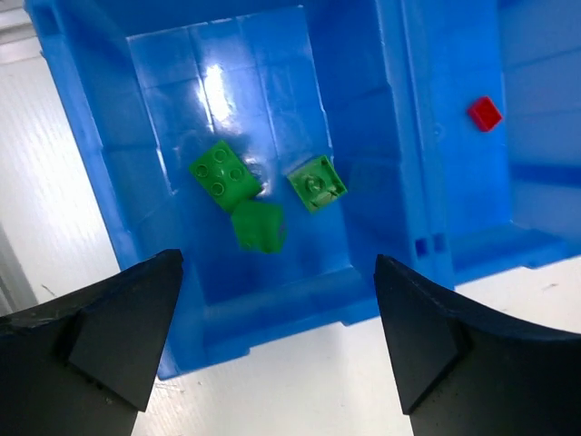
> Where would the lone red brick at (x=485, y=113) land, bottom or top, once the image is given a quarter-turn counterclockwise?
Top.
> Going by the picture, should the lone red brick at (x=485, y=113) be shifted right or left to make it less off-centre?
Left.
